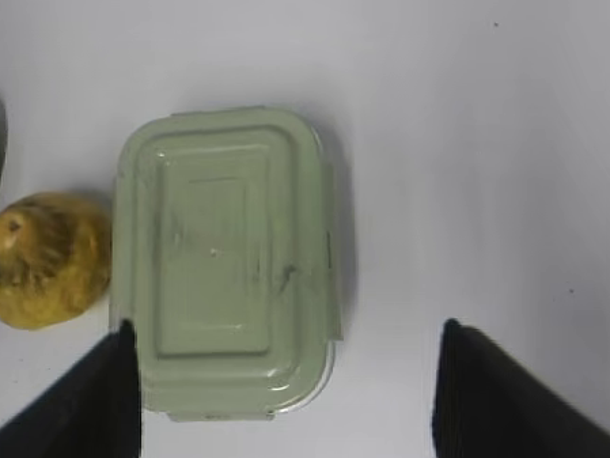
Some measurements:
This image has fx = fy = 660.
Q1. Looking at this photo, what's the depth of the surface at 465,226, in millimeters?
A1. 341 mm

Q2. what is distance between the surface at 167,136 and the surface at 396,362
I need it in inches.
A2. 6.2 in

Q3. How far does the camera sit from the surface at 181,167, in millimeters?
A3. 308 mm

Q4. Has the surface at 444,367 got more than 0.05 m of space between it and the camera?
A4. yes

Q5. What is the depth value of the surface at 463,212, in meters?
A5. 0.343 m

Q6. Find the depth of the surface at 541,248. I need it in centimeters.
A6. 33.2 cm

